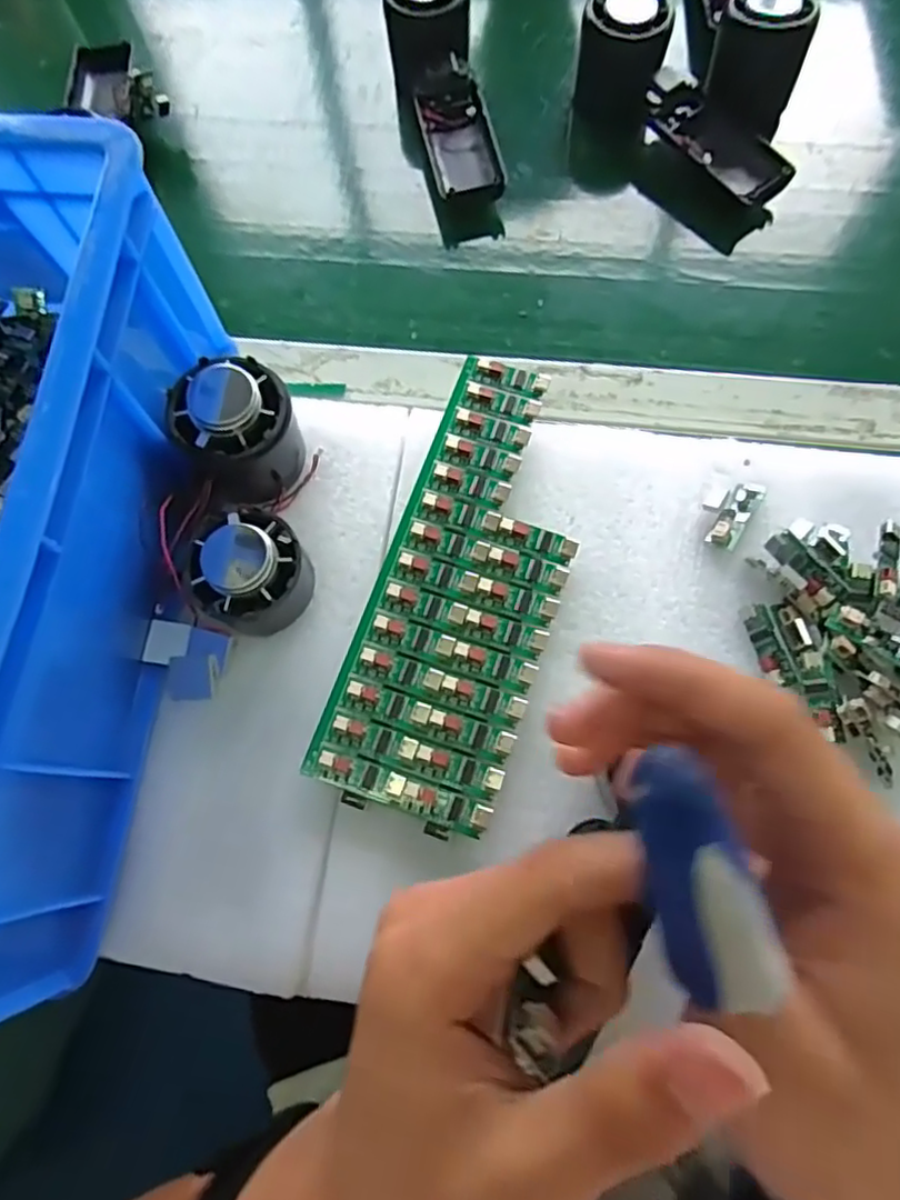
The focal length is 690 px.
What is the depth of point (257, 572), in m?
0.290
